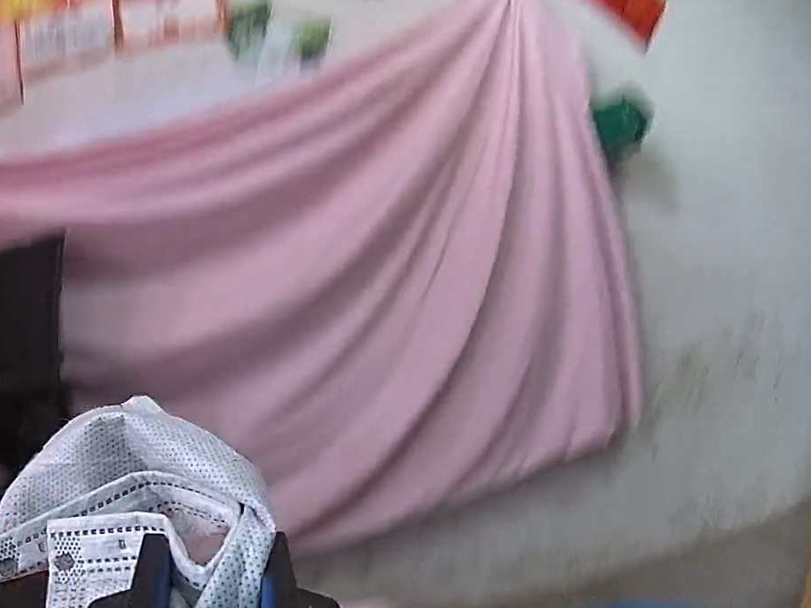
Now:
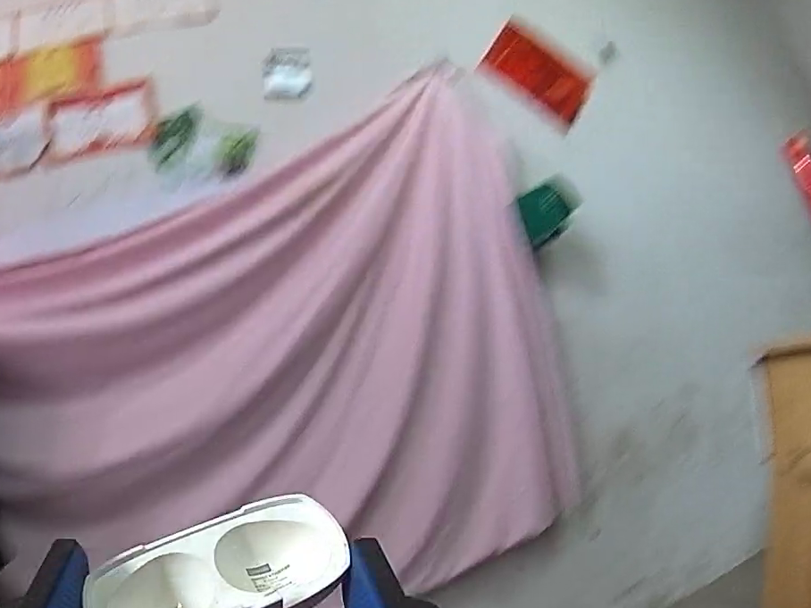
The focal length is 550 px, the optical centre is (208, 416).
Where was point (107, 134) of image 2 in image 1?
[177, 21]
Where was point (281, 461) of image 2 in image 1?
[356, 349]
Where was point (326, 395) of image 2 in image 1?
[402, 284]
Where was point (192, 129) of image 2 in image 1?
[265, 17]
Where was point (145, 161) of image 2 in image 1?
[218, 47]
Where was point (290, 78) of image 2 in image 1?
out of view
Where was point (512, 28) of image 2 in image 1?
out of view
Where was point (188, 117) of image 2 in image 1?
[261, 5]
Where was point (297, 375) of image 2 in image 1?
[374, 263]
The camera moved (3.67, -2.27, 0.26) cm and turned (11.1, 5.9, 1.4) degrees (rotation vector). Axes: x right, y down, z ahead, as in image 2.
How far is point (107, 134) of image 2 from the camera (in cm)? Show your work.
Same point in image 1: (177, 21)
Lens distortion: too large to triangulate
Depth ≈ 121.1 cm
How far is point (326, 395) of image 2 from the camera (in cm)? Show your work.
Same point in image 1: (402, 284)
Lens distortion: too large to triangulate
Depth ≈ 112.5 cm
